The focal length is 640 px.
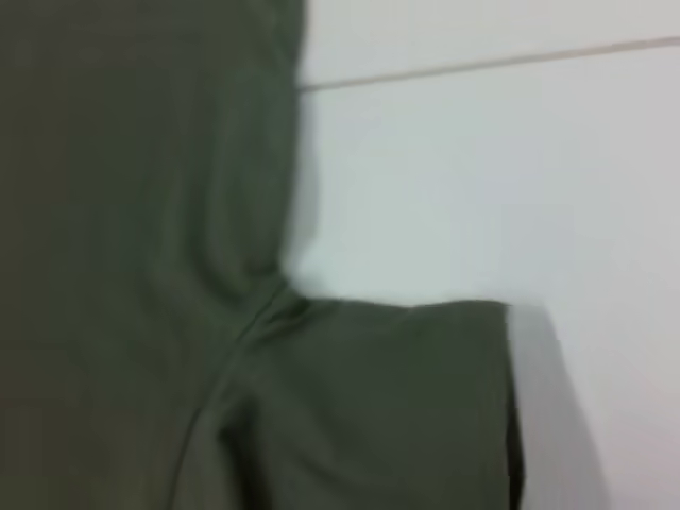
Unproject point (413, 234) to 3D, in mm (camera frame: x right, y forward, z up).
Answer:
(29, 274, 9)

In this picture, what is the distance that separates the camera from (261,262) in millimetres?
282

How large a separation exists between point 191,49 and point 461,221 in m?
0.177

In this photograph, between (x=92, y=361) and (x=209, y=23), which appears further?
(x=209, y=23)

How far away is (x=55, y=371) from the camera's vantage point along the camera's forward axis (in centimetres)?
27.2

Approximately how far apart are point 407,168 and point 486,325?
0.262 ft

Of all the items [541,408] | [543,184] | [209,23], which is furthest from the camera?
[209,23]

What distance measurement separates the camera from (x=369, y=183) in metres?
0.288

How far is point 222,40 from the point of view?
342 millimetres

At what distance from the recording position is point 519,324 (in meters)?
0.252

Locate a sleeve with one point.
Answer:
[405, 405]

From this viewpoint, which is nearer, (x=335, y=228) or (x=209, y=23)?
(x=335, y=228)

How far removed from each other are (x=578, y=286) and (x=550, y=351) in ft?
0.097

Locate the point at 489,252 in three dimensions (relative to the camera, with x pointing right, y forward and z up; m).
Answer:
(0.059, 0.265, 0.002)

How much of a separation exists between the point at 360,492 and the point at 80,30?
29.3cm

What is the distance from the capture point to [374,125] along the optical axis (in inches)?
11.98

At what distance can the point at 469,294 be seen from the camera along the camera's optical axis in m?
0.260

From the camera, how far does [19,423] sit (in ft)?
0.865
